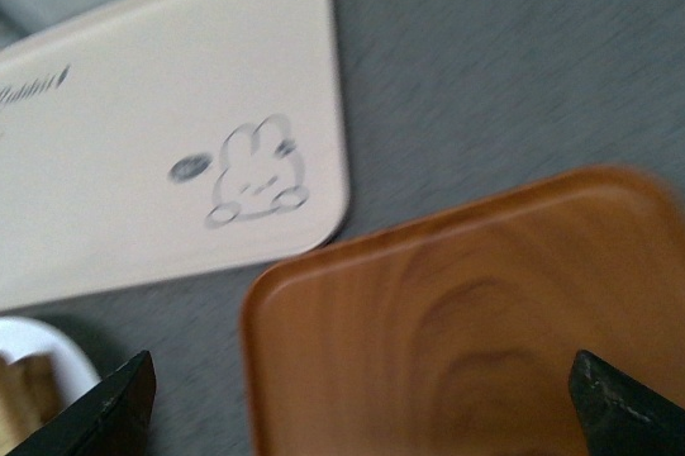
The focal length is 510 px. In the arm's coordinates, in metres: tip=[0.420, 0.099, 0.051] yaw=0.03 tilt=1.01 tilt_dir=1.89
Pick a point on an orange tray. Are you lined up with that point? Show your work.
Orange tray: pixel (412, 348)
Where the gripper would land if it went straight down: (464, 429)
Offset right in the image ≈ -0.020 m
Offset up in the image ≈ 0.038 m
Image right, in the arm's axes = (cos(yaw), sin(yaw)) = (cos(0.03), sin(0.03)) = (1.000, 0.030)
Image up, in the arm's axes = (-sin(yaw), cos(yaw)) = (-0.030, 1.000)
Move = offset right · image right + offset up · image up = -0.020 · (1.000, 0.030) + 0.038 · (-0.030, 1.000) = (-0.021, 0.037) m
New position = tip + move = (0.420, 0.099) + (-0.021, 0.037) = (0.399, 0.136) m
Length of the move = √((-0.021)² + 0.037²) = 0.043 m
Lined up (within 0.02 m)? 0.043 ≥ 0.02, so no
